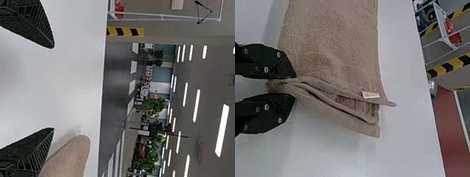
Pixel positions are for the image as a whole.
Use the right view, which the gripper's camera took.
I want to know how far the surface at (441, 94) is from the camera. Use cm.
241.0 centimetres
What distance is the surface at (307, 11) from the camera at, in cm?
24.3 centimetres
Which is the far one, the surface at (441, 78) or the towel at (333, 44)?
The surface at (441, 78)
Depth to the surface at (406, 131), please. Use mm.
305 millimetres
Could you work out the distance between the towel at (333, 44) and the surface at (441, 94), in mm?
2551 millimetres
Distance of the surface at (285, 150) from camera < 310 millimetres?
Yep
